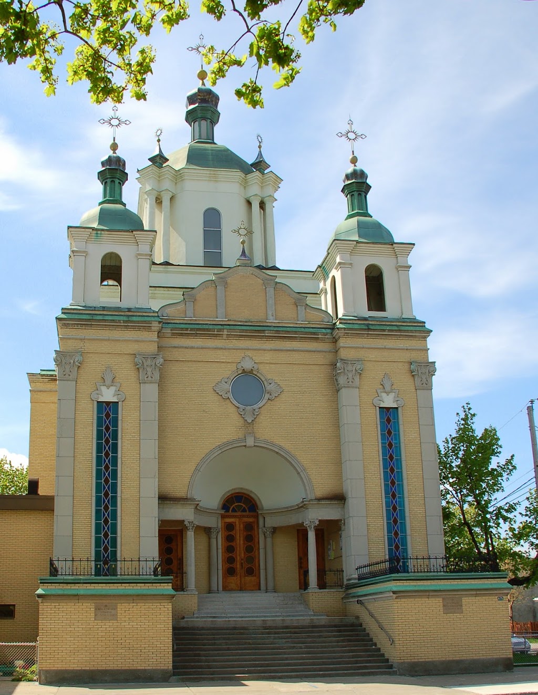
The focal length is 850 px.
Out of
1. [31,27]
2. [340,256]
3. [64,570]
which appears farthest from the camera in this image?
[340,256]

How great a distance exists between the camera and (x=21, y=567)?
22.7 metres

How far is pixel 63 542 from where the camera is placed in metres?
21.5

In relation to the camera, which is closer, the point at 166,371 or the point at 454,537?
the point at 166,371

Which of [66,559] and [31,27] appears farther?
[66,559]

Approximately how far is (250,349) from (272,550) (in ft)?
19.7

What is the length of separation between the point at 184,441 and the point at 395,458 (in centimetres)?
605

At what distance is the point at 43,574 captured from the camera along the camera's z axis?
891 inches

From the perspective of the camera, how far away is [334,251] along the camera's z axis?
26453 millimetres

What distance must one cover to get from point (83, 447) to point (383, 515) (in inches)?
331

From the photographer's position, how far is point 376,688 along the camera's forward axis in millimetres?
16578

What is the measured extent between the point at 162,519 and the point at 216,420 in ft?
10.4

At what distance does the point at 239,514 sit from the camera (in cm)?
2580

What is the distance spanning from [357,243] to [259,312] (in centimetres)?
382

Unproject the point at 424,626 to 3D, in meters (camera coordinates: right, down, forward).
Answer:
(3.56, 6.39, 19.44)

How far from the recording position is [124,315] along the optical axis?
2381 cm

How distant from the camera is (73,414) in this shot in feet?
74.7

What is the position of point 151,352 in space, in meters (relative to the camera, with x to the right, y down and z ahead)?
(-3.28, 0.15, 23.72)

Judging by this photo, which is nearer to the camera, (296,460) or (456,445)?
(296,460)

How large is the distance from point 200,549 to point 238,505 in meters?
1.88

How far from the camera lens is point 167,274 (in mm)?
29828

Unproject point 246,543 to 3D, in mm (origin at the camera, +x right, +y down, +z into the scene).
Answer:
(-671, 5889, 25531)

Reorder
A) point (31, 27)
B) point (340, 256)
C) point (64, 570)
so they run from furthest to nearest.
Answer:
point (340, 256), point (64, 570), point (31, 27)
